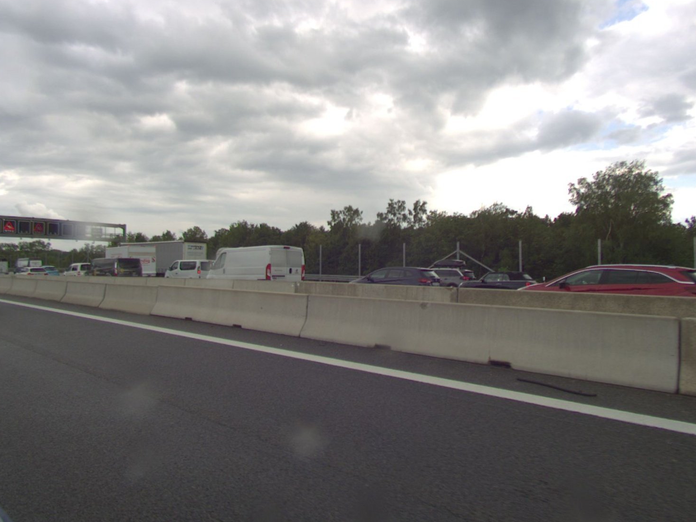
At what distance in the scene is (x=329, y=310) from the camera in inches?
344

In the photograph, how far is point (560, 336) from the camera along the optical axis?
6075 millimetres

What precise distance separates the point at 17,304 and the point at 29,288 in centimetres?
457

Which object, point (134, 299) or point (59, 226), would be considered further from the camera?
point (59, 226)

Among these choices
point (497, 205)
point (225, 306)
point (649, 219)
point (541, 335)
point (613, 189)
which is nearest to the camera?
point (541, 335)

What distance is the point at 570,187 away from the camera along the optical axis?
2362 inches

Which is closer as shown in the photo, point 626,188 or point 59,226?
point 626,188

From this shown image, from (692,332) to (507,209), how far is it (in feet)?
245

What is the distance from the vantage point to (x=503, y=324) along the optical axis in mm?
6563

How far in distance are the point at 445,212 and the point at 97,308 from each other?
69597 millimetres

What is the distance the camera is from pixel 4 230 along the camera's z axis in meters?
67.9

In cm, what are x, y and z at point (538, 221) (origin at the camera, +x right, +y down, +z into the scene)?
(2752, -559, 6850)

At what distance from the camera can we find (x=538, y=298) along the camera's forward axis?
34.5 feet

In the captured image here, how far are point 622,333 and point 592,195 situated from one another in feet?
197

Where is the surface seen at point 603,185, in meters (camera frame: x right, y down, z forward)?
(31.53, -9.07, 58.53)

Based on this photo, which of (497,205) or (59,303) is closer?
(59,303)

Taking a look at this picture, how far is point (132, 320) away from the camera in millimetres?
11687

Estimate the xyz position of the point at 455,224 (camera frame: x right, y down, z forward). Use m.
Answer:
(16.52, -5.43, 72.39)

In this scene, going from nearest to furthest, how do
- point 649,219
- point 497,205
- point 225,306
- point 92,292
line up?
point 225,306 → point 92,292 → point 649,219 → point 497,205

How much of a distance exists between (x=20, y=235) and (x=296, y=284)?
7137cm

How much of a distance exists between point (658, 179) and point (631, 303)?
2103 inches

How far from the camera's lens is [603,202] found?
57.8 meters

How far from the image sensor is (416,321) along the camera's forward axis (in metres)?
7.46
